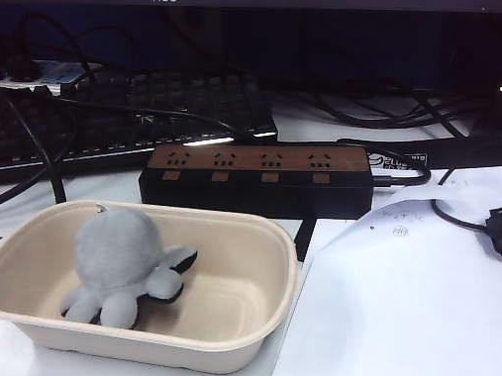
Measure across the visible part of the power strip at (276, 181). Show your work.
Actual size ≈ 19.2 cm
Edges: (139, 181), (371, 181)
Apparent size = 371 - 139 = 232 px
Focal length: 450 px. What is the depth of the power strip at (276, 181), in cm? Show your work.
Depth = focal length × actual size / apparent size = 450 × 19.2 / 232 = 37.2 cm
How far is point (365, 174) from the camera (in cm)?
37.1
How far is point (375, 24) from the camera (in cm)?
55.0
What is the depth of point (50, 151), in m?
0.417
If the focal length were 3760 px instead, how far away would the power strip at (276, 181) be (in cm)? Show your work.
Depth = focal length × actual size / apparent size = 3760 × 19.2 / 232 = 311.2 cm
